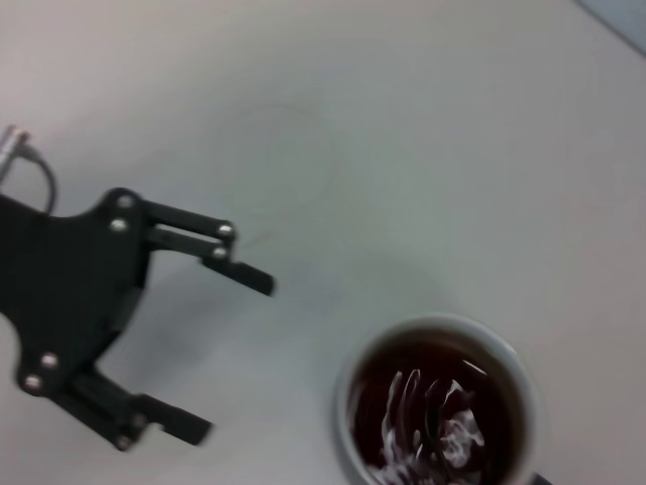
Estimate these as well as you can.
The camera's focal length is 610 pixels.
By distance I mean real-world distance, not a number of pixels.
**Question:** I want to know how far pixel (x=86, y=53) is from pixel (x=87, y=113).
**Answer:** 2.0in

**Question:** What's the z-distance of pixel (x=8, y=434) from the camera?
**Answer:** 13.2in

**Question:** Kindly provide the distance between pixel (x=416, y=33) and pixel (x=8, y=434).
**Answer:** 13.8in

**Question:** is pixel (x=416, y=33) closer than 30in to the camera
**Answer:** yes

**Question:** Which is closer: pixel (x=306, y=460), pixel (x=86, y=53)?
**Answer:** pixel (x=306, y=460)

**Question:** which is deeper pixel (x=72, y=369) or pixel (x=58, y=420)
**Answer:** pixel (x=58, y=420)

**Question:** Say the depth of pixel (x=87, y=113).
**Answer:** 16.2in

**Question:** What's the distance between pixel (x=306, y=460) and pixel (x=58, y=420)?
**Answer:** 5.4in

